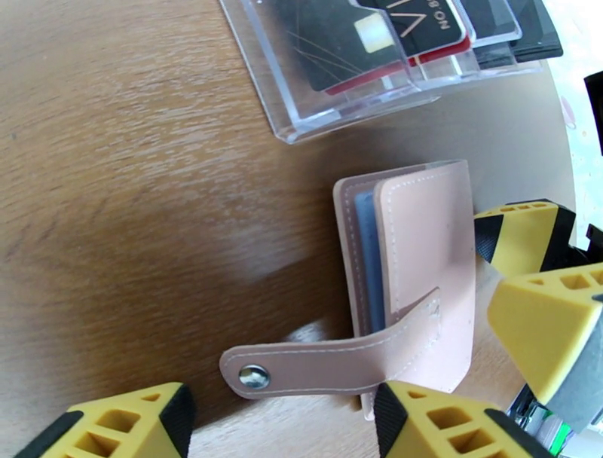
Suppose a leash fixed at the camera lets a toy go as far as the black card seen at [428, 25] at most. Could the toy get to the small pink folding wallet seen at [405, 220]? no
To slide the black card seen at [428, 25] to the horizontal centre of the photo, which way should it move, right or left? left
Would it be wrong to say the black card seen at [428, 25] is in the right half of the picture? no
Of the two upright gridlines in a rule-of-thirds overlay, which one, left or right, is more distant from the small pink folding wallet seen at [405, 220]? left
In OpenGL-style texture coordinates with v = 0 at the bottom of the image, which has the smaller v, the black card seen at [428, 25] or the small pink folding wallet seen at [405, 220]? the small pink folding wallet
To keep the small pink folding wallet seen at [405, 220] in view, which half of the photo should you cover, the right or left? left
